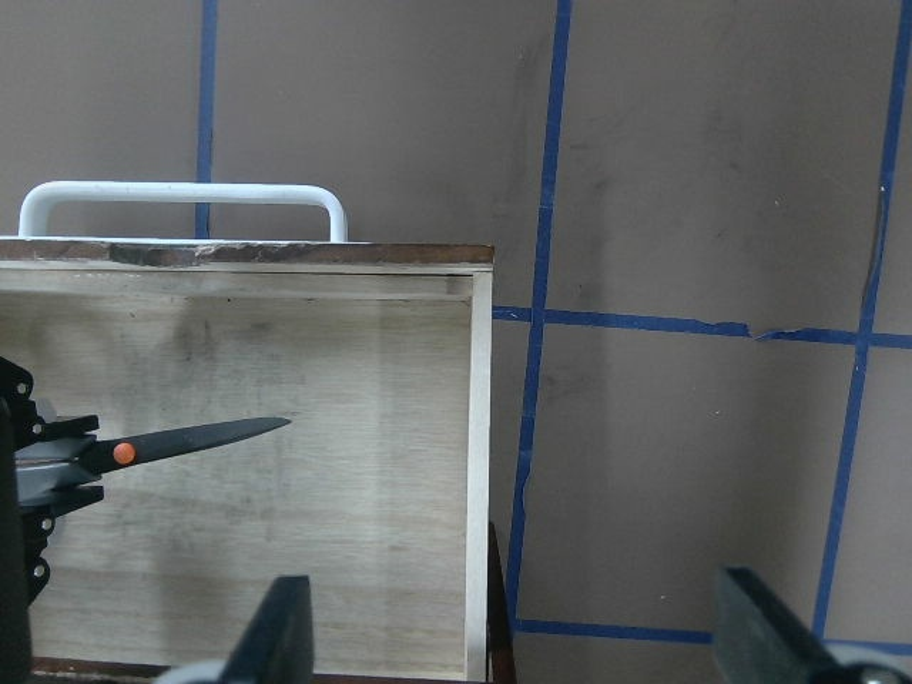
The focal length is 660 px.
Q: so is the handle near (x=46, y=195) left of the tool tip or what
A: yes
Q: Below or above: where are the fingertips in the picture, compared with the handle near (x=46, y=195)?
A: below
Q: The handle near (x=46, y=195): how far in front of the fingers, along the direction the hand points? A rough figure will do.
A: about 19 centimetres
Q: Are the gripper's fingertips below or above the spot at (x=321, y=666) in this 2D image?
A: above
